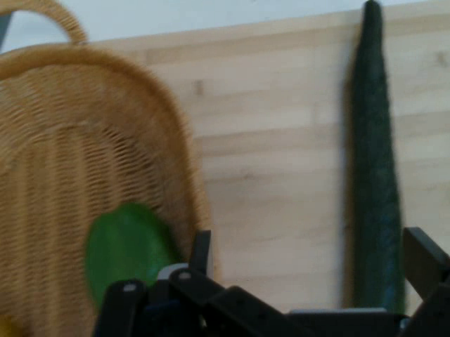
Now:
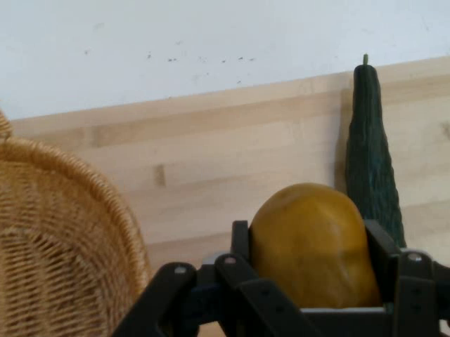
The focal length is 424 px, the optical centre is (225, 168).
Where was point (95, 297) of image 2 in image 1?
[151, 169]
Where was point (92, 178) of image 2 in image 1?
[151, 76]
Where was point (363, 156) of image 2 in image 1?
[364, 71]
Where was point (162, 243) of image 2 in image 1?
[199, 138]
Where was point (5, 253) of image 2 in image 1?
[81, 139]
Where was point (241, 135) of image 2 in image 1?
[266, 58]
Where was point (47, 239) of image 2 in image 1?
[113, 129]
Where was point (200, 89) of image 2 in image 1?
[233, 23]
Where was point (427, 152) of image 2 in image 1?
[420, 74]
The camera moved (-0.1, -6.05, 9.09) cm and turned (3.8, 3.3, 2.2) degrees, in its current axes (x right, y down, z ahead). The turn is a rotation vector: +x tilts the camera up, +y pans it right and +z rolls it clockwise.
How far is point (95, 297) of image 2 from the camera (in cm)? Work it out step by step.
Same point in image 1: (151, 169)
Lens distortion: small
Corrected for the turn = (151, 169) rotated by (-3.8, -3.3, -2.2) degrees = (126, 201)
Parallax in y = 201 − 297 = -96 px
Pixels from centre = 201 − 168 = 33 px
Depth = (focal length × move down − pixels from centre × move ahead) ÷ parallax = (424 × (-6.05) − 33 × 9.09) ÷ (-96) = (-2565.2 − 299.97) ÷ (-96) = -2865.17 ÷ (-96) = 29.8 cm
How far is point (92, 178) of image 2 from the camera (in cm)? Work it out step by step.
Same point in image 1: (151, 76)
Lens distortion: small
Corrected for the turn = (151, 76) rotated by (-3.8, -3.3, -2.2) degrees = (124, 108)
Parallax in y = 108 − 178 = -70 px
Pixels from centre = 108 − 168 = -60 px
Depth = (focal length × move down − pixels from centre × move ahead) ÷ parallax = (424 × (-6.05) − (-60) × 9.09) ÷ (-70) = (-2565.2 − (-545.4)) ÷ (-70) = -2019.8 ÷ (-70) = 28.9 cm
